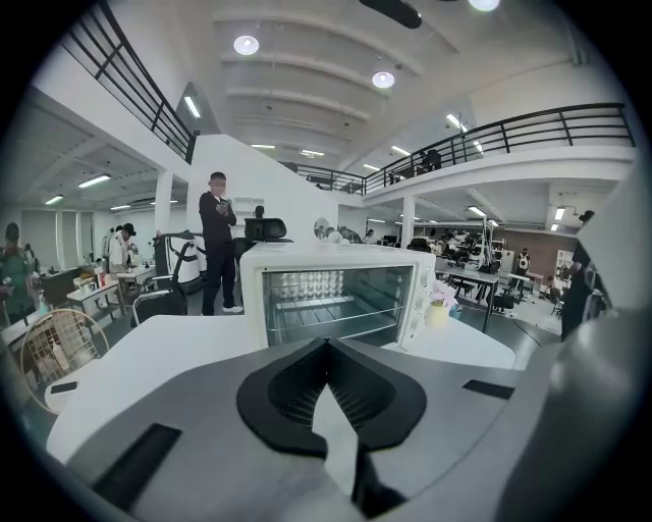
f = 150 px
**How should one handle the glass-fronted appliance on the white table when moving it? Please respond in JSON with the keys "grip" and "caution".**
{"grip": "Support it from beneath with both hands and keep it level", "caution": "Make sure it is unplugged and cool, and avoid knocking the glass"}

**Guess how far the oven at column 336, row 296 is from the lens. Answer in meters. Just the number.**
0.56

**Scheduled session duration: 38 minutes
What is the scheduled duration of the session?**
The session is scheduled to last 38 minutes.

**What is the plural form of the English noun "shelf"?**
Shelves

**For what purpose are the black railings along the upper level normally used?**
They are normally used to keep people from falling off the raised level.

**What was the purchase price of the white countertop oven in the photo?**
The photo cannot show its price.

**How far is it from the oven at column 336, row 296 over to point column 300, row 231 in meters? Just the number.**
3.74

